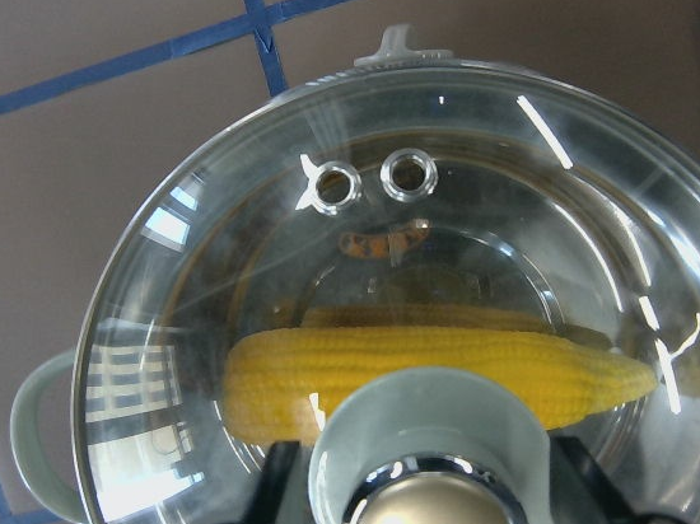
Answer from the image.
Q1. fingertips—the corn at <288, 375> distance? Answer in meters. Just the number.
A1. 0.073

